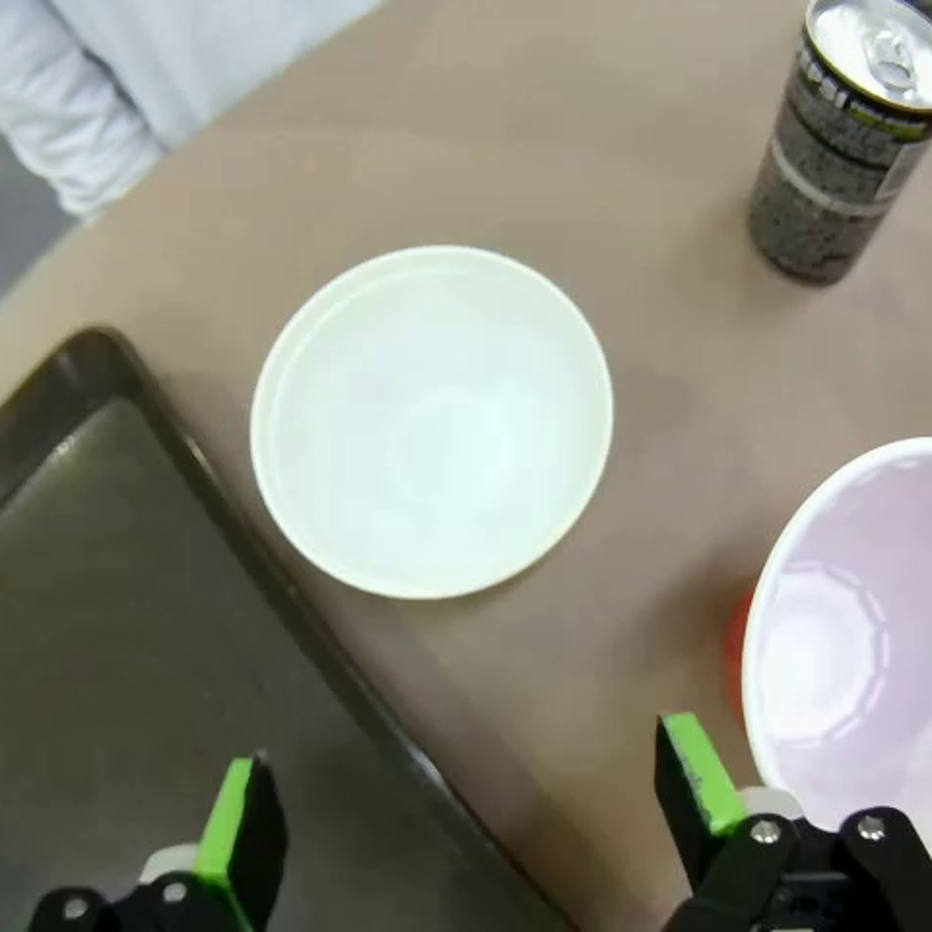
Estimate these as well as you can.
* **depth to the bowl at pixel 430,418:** 25.1 cm
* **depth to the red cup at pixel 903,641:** 20.3 cm
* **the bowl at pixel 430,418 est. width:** 11.2 cm
